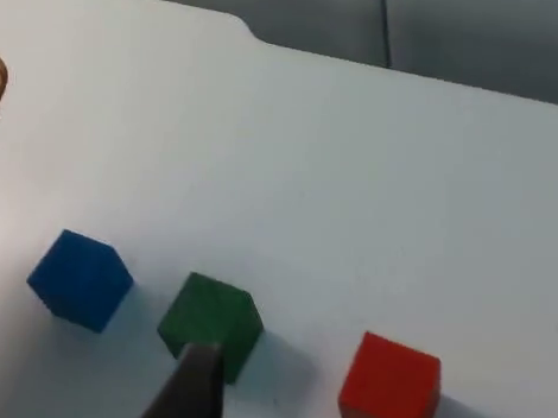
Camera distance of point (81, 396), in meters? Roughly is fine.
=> 0.54 m
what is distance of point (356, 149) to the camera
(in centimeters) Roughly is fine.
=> 65 cm
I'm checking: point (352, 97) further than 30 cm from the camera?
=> yes
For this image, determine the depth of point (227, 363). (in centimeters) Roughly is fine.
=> 50 cm
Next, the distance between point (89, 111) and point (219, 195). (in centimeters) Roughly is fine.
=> 19 cm
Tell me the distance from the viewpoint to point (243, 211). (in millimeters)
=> 623 mm
